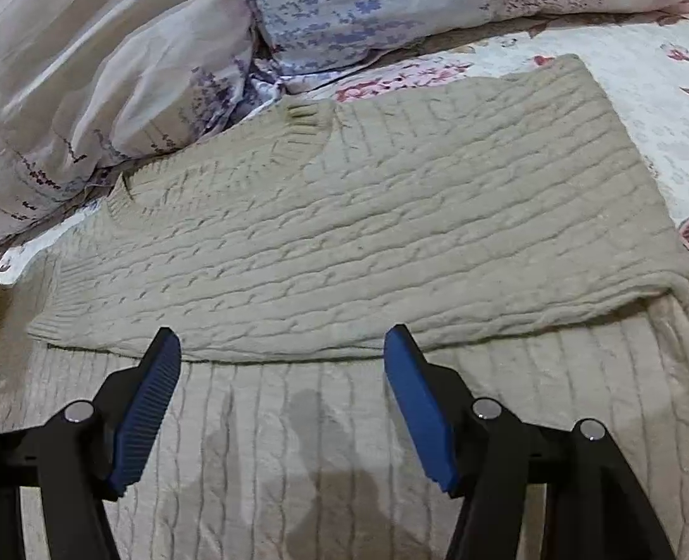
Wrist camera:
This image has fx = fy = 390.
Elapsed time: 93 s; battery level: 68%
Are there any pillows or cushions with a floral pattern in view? Yes, floral-patterned pillows or cushions are visible at the top.
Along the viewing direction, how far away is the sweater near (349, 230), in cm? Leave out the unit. 18.9
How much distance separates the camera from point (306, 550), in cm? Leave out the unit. 12.0
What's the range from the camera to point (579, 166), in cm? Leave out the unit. 14.5
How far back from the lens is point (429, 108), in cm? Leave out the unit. 20.8
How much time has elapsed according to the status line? 93 seconds
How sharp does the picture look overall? Somewhat soft and grainy
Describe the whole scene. A beige cable-knit sweater lies partly folded on a bed or similar soft surface, with floral fabric and pillows behind it. Two black gripper fingers with blue pads reach in from the bottom of the view, and shadows fall on the knit fabric between them.
